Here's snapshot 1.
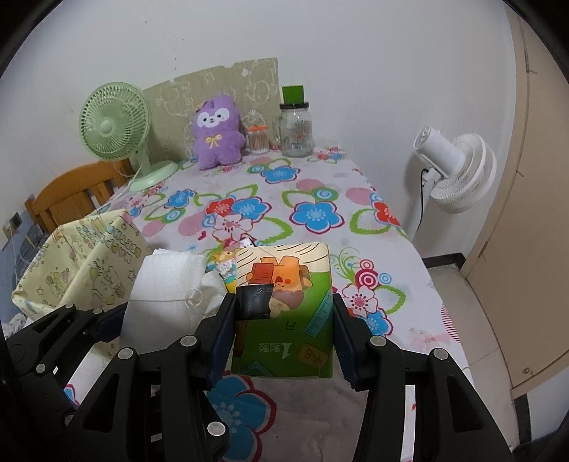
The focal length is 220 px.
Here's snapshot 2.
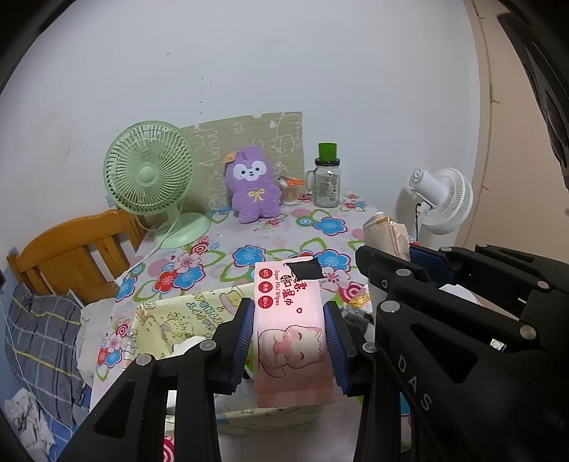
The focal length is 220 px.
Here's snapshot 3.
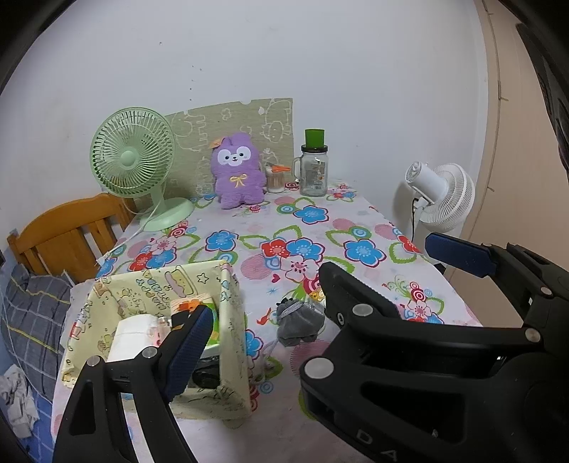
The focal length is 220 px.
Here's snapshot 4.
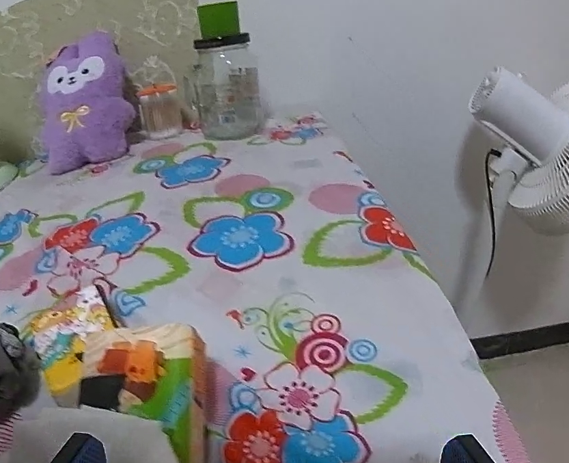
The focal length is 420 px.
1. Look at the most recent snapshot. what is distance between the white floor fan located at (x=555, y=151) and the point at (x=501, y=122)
9.9cm
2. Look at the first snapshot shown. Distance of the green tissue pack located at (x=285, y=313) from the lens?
10.4cm
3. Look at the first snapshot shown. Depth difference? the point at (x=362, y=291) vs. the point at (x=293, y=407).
8.1cm
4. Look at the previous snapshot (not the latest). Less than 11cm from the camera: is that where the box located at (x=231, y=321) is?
no
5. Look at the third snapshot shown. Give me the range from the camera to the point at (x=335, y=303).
8.4cm
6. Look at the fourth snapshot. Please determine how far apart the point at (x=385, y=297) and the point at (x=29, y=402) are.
22.5cm
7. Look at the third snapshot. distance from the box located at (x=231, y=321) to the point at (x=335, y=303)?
13.3cm
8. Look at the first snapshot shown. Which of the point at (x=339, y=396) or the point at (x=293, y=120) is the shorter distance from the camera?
the point at (x=339, y=396)
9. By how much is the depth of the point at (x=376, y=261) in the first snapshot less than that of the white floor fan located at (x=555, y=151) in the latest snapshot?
29.7cm
